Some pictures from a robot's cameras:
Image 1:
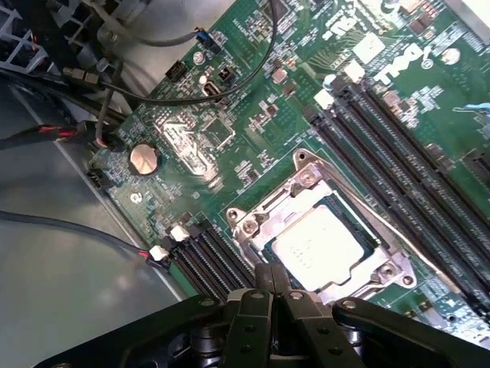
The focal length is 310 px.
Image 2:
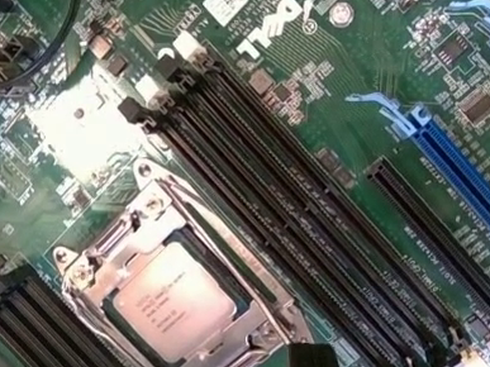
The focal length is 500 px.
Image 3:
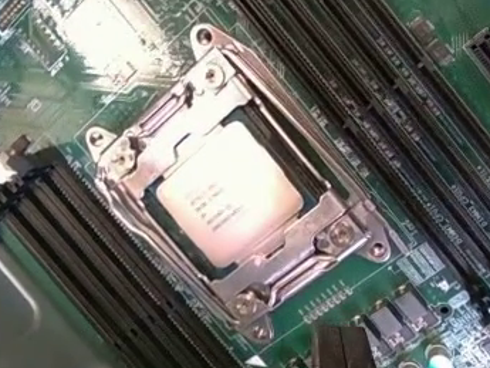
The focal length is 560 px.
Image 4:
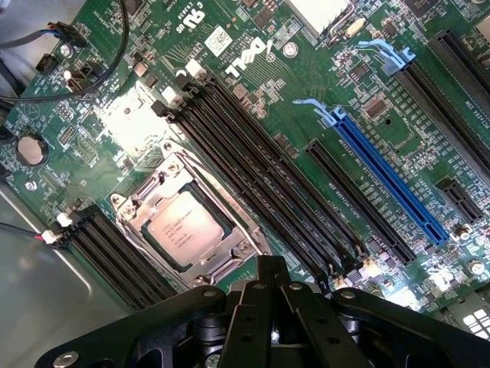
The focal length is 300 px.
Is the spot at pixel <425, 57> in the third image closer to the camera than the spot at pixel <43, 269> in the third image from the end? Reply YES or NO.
YES.
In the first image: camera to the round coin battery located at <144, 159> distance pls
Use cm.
20.5
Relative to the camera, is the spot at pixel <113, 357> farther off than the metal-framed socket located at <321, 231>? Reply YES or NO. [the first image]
NO.
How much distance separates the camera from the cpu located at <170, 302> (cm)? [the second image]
20.1
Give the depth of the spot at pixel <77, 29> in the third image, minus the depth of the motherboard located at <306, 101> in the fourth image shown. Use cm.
4.9
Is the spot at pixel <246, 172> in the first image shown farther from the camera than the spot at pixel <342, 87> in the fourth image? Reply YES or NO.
YES.
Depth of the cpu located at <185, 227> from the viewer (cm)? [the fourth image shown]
19.7
